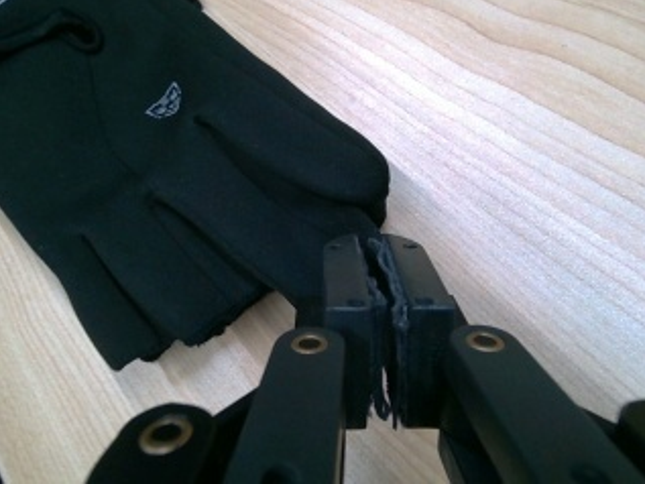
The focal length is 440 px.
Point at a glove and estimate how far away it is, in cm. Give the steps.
Position in the image: (173, 175)
Edge pixels: (12, 220), (244, 51)
Apparent size = √((244 - 12)² + (220 - 51)²) = 287 px
True size ≈ 10.4 cm
Depth = focal length × true size / apparent size = 440 × 10.4 / 287 = 15.9 cm
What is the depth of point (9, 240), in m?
0.180
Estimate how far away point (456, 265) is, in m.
0.137
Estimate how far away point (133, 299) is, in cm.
13.5
